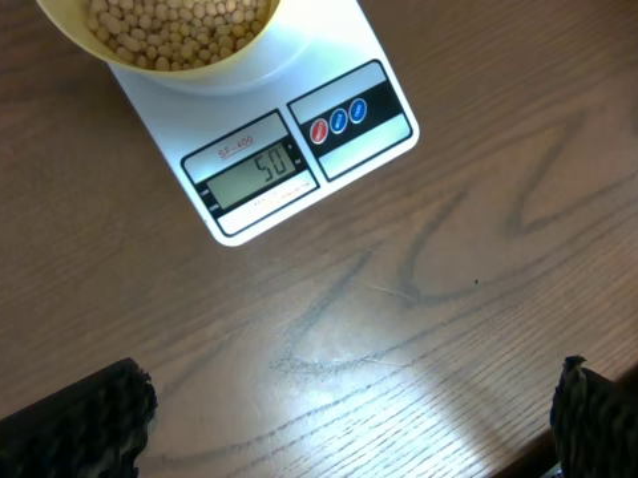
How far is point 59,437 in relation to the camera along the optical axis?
0.074 m

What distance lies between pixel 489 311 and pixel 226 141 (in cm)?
21.9

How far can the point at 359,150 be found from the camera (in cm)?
28.1

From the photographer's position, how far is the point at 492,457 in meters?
0.314

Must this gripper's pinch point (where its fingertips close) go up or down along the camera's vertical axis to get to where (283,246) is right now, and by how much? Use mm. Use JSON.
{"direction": "up", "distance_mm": 29}

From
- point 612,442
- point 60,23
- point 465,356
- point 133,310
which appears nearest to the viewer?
point 612,442

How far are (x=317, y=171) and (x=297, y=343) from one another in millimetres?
116

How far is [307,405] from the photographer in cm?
29.8

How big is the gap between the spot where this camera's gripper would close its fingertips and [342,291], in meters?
0.205

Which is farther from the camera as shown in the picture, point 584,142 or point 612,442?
point 584,142

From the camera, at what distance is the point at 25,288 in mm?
278

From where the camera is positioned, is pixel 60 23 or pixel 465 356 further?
pixel 465 356

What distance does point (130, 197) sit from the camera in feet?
0.930

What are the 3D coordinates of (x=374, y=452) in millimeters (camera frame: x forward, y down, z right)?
(304, 152, 40)

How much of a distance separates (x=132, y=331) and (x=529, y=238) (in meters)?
0.285

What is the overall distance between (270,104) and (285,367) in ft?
0.565

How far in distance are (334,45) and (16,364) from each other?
0.911 feet

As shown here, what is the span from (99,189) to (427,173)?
0.709 feet

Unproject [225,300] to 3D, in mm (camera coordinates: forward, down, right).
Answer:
(291, 41, -61)

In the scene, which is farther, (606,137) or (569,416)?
(606,137)

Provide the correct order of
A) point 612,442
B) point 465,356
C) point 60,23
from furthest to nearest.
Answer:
point 465,356 → point 60,23 → point 612,442

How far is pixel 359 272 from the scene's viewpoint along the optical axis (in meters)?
0.300

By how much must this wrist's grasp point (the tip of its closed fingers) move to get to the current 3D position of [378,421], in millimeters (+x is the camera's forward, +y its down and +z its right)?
(209, 96, 35)

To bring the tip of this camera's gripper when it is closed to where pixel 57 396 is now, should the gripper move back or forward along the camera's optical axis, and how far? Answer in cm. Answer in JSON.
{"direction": "back", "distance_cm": 1.7}

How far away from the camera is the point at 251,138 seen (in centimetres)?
27.0

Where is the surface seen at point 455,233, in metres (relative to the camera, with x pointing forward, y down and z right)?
(0.307, -0.004, 0.099)

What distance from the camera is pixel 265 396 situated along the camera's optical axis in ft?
0.968
